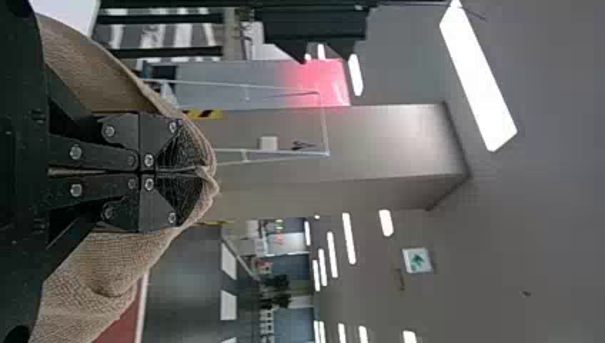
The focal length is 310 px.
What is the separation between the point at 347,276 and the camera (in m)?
7.061

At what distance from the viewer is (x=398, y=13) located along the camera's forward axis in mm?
3608

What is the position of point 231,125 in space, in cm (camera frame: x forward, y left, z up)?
(245.0, 59.5, 35.6)

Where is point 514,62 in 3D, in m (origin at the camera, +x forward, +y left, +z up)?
(1.898, -1.281, 0.667)

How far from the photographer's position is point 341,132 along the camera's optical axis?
2.463 meters

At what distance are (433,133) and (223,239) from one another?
17.405 feet

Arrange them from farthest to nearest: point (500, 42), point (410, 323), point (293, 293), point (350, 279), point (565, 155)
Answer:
1. point (293, 293)
2. point (350, 279)
3. point (410, 323)
4. point (500, 42)
5. point (565, 155)

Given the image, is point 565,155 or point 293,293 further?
point 293,293

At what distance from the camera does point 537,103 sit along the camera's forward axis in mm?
1751

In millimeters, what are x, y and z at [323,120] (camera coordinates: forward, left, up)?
(2314, -119, 368)

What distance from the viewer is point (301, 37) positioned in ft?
6.831

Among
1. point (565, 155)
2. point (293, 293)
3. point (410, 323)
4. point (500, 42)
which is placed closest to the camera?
point (565, 155)

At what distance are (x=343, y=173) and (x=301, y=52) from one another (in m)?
0.917

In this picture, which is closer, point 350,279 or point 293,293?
point 350,279

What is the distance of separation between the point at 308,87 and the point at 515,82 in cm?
150.9

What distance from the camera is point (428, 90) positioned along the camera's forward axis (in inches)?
117.75

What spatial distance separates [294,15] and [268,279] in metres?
11.521

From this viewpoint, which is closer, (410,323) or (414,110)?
(414,110)

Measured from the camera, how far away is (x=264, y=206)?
2.578 m

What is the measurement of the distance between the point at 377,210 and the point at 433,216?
0.555 m

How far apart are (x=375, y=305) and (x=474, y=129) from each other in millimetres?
3683

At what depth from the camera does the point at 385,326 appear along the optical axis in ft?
15.056

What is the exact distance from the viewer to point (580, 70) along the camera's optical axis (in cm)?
149.9
